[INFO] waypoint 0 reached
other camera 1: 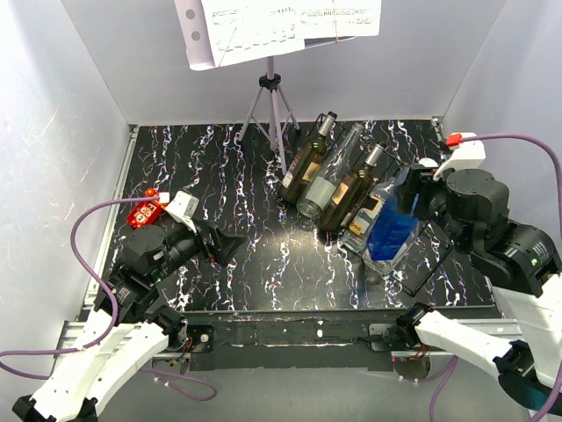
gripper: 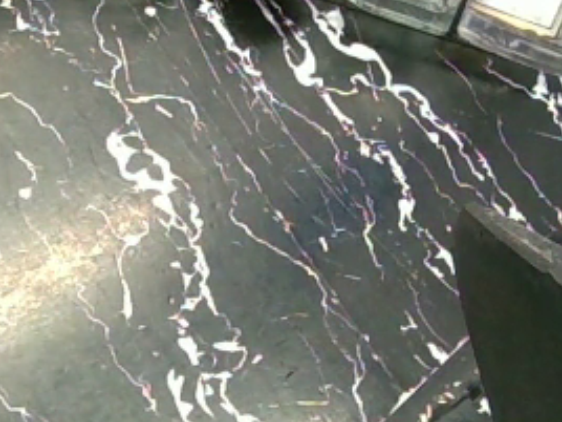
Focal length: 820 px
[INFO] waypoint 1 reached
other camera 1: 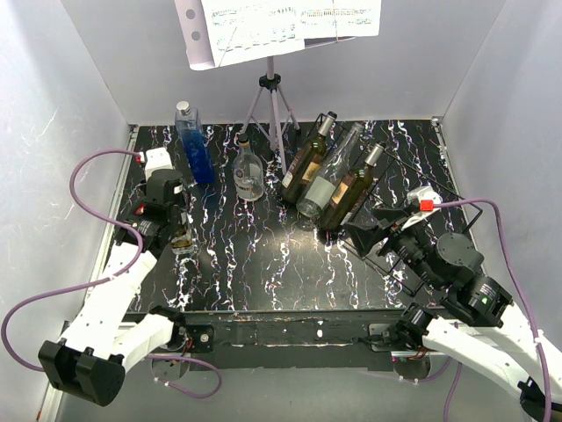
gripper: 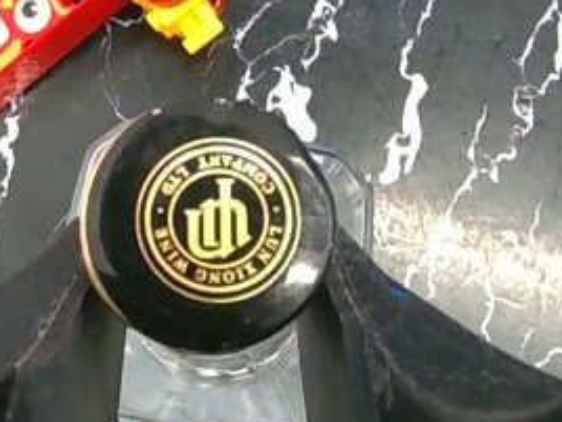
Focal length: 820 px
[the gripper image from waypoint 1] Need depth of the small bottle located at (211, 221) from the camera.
0.114 m
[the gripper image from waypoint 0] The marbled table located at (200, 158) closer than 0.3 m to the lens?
Nope
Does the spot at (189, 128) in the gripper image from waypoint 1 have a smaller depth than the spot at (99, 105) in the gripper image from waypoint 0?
Yep
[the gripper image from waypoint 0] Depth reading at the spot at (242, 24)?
0.491 m
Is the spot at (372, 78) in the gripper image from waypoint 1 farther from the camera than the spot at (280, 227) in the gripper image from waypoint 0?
Nope
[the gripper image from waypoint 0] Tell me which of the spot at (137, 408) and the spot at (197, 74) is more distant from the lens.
The spot at (197, 74)
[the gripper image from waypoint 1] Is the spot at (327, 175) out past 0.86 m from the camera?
Nope
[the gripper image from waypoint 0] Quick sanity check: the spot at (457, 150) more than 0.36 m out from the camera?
Yep
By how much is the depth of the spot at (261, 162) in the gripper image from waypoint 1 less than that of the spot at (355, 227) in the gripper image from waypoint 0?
0.358 m
